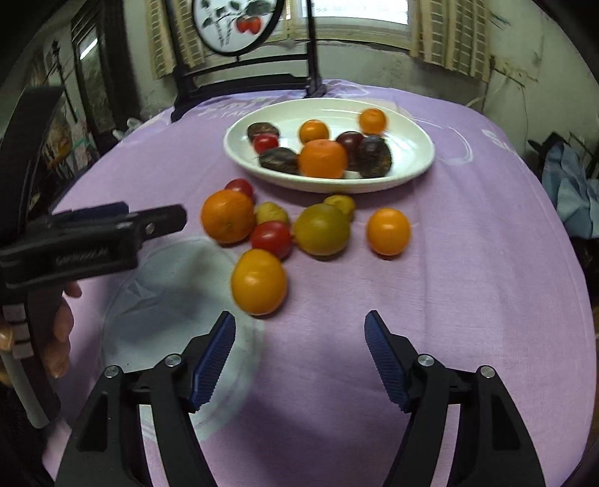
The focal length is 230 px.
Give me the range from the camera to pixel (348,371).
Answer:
124 millimeters.
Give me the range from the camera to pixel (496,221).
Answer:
176 millimeters.
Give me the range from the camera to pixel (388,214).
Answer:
159 millimeters.
